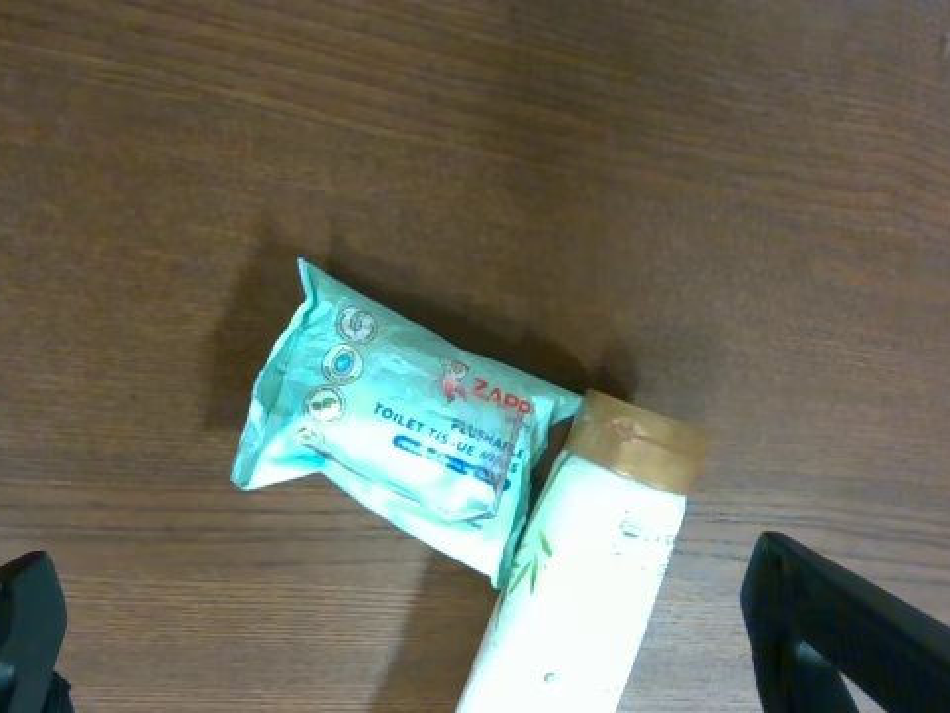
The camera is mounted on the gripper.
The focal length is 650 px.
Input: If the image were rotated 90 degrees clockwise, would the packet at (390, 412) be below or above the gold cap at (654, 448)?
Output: above
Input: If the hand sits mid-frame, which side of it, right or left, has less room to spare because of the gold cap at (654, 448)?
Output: right
